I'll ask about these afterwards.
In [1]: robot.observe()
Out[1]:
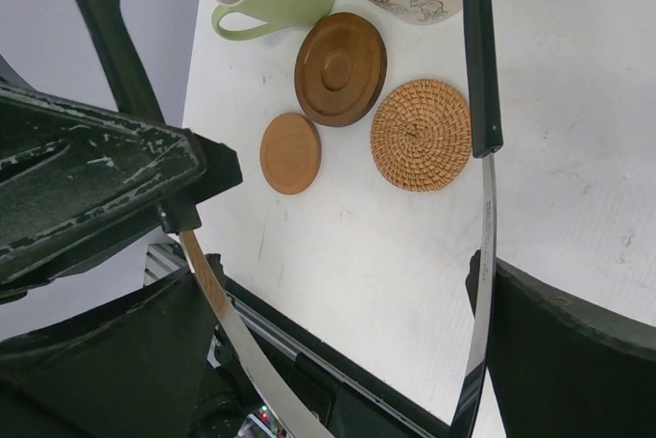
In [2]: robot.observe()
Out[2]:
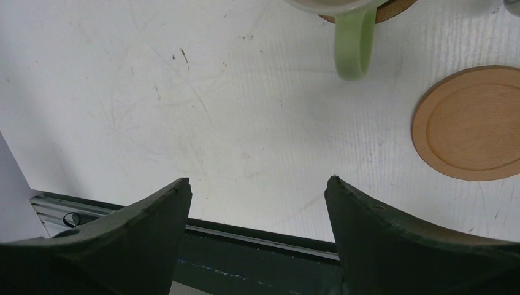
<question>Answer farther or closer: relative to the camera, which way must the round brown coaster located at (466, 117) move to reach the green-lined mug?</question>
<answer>closer</answer>
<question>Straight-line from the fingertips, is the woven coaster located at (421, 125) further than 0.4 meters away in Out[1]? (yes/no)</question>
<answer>no</answer>
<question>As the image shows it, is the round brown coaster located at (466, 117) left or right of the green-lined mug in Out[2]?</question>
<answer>right</answer>
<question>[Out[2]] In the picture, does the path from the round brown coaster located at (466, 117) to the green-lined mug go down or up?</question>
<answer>up</answer>
